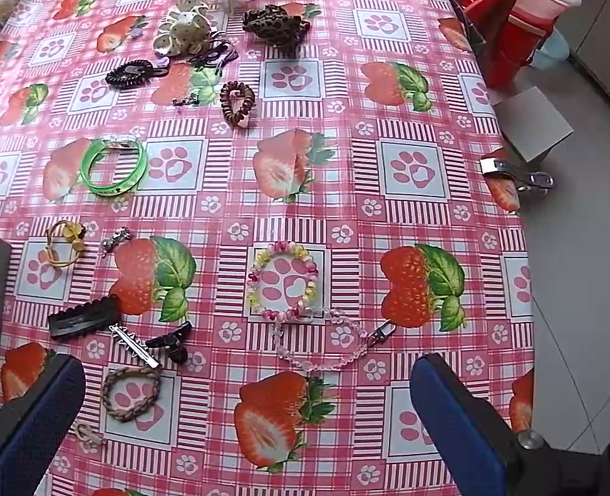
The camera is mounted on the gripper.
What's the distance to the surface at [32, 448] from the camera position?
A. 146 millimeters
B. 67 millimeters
B.

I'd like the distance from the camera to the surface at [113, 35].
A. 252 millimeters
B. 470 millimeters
B.

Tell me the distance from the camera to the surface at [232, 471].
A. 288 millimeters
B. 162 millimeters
A.

